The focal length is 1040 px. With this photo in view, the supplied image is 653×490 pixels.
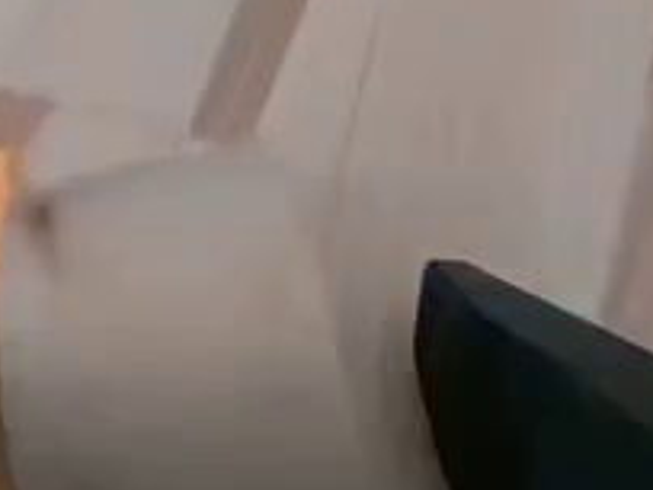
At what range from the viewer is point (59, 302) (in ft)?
0.323

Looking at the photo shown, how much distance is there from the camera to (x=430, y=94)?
0.450ft

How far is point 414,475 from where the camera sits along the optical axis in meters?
0.114

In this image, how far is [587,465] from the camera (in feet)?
0.271

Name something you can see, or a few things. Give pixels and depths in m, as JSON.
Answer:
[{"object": "tan half-round block", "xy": [184, 366], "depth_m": 0.098}]

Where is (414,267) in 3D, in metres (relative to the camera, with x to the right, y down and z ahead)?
(0.009, 0.002, 0.125)

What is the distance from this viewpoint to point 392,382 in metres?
0.119

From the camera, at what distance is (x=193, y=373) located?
0.098 metres

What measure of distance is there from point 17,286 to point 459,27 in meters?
0.072

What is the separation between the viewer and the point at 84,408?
96 millimetres

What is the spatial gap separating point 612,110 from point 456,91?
0.060 ft

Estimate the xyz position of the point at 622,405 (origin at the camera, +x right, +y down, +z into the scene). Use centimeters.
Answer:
(2.0, 1.1, 8.0)

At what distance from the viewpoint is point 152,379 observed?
9.7cm

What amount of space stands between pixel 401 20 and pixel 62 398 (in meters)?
0.074

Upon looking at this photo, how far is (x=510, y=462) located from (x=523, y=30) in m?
0.067
